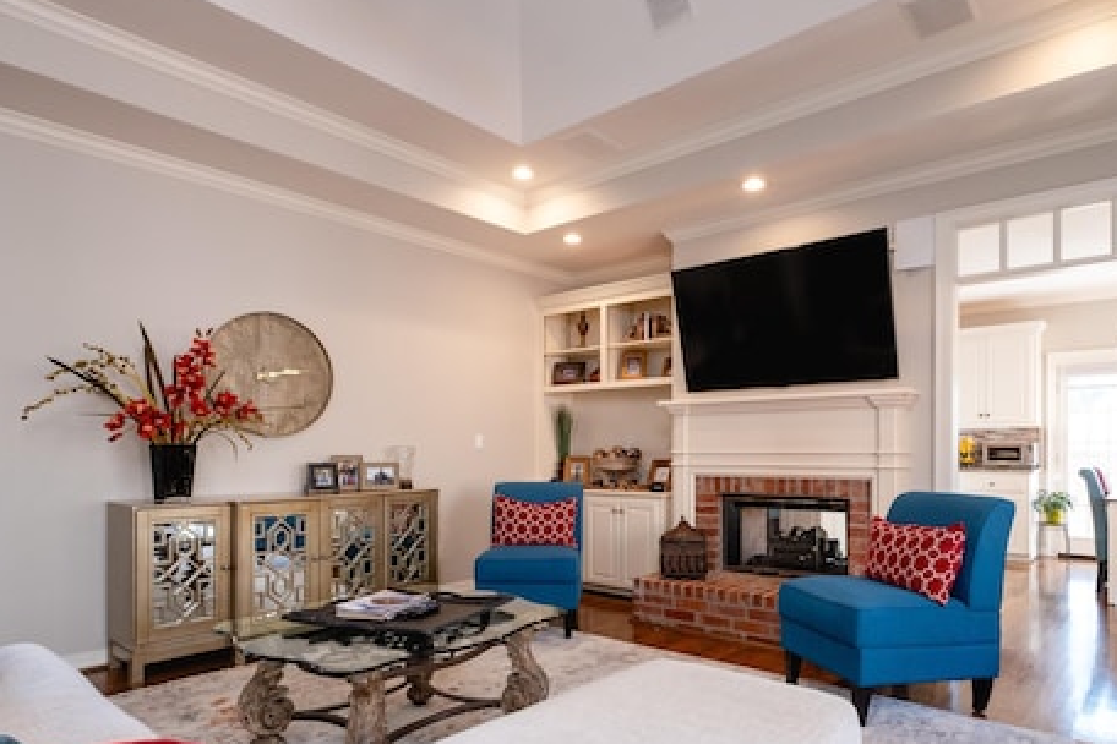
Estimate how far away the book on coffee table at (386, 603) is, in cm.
266.0
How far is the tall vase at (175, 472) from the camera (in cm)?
356.4
